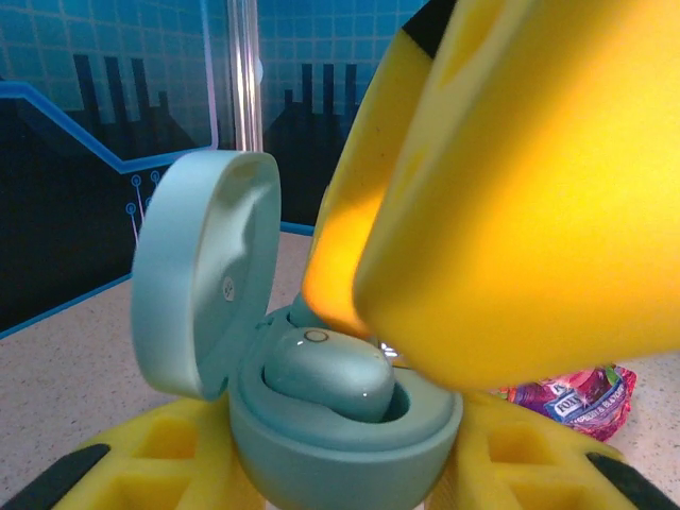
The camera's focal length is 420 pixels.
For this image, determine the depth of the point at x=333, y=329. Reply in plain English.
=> The point at x=333, y=329 appears at a camera distance of 0.080m.
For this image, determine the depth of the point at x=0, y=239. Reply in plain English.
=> The point at x=0, y=239 appears at a camera distance of 0.472m.
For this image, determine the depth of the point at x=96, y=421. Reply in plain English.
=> The point at x=96, y=421 appears at a camera distance of 0.344m.
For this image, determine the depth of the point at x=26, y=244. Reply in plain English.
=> The point at x=26, y=244 appears at a camera distance of 0.498m.
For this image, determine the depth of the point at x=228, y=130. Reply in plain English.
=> The point at x=228, y=130 appears at a camera distance of 0.796m.
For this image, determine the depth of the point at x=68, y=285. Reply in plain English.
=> The point at x=68, y=285 appears at a camera distance of 0.555m.
